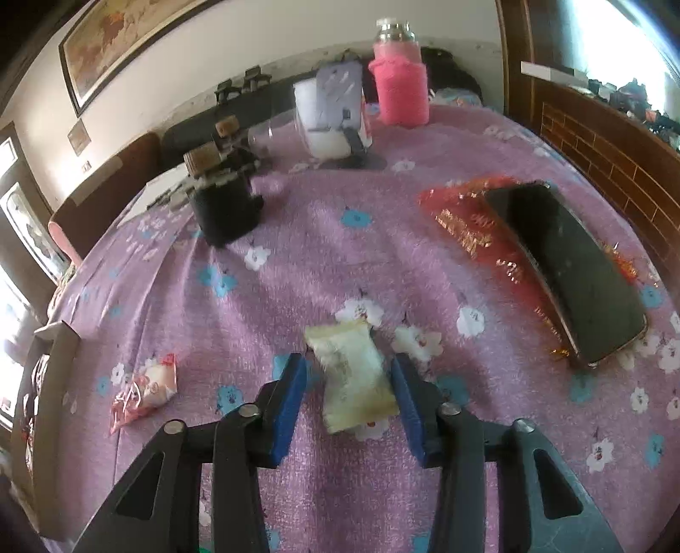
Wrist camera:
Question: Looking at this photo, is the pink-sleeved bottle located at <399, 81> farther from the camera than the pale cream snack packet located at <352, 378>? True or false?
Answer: true

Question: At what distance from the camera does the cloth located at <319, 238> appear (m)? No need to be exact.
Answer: approximately 0.19 meters

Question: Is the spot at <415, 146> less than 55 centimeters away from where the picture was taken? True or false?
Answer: true

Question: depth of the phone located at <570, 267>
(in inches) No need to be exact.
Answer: approximately 5 inches

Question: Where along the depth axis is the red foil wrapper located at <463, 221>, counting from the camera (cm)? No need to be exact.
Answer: approximately 17 centimeters

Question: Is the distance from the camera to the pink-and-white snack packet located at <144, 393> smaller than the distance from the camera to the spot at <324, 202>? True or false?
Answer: true

